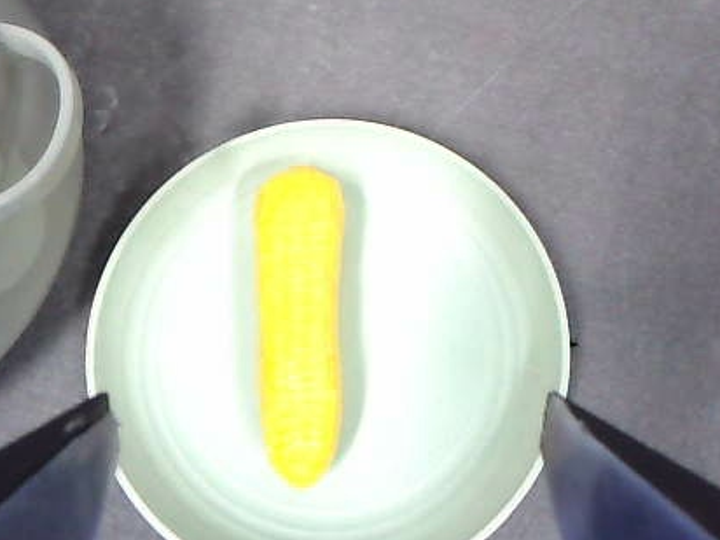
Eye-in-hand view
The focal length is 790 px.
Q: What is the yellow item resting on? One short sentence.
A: The yellow corn is resting on a pale round plate.
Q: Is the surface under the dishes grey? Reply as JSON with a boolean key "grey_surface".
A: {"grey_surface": true}
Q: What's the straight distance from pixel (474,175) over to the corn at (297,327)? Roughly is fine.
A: 10 cm.
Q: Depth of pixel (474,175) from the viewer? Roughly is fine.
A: 35 cm.
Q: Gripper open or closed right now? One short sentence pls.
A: The gripper is open.
